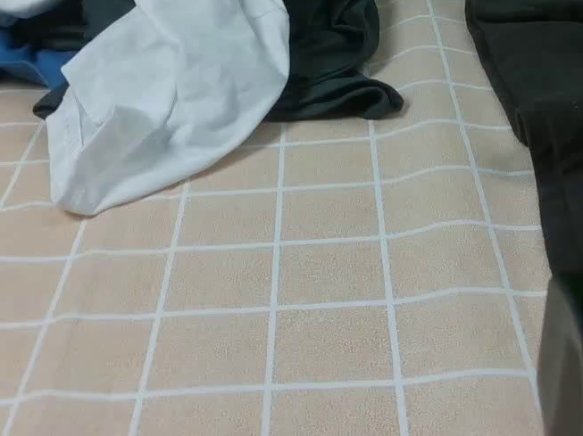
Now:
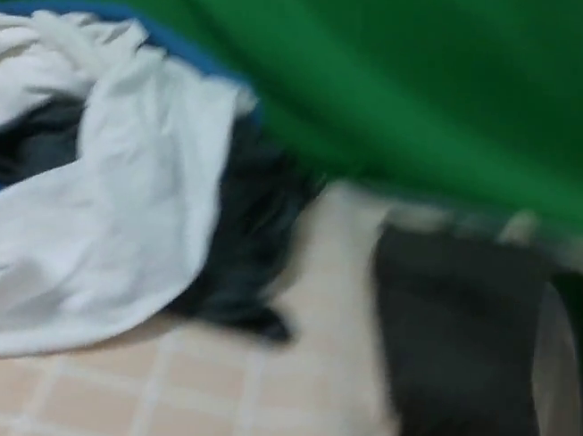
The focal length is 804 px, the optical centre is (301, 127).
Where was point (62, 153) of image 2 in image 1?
[121, 3]
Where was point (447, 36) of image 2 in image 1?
out of view
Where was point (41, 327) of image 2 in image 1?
[158, 166]
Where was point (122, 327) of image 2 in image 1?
[234, 143]
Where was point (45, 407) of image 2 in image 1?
[185, 233]
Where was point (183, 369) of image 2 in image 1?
[303, 166]
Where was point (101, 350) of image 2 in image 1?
[221, 171]
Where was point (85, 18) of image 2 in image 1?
out of view
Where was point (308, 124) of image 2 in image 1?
out of view
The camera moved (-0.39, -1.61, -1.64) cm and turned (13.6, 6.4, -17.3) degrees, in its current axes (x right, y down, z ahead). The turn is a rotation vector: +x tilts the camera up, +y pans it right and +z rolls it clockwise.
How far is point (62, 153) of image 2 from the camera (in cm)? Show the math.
Same point in image 1: (121, 3)
Lens distortion: small
Without the rotation = (121, 3) rotated by (-13.6, -6.4, 17.3) degrees = (46, 129)
Disparity in y = 129 − 153 = -24 px
Pixels from centre = 129 − 127 = 2 px
Depth = (focal length × move down − pixels from centre × move ahead) ÷ disparity = (804 × (-1.61) − 2 × (-1.64)) ÷ (-24) = (-1294.44 − (-3.28)) ÷ (-24) = -1291.16 ÷ (-24) = 53.8 cm
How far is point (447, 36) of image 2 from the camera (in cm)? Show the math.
Same point in image 1: out of view, so can't triangulate
Estimated depth ≈ 63.2 cm
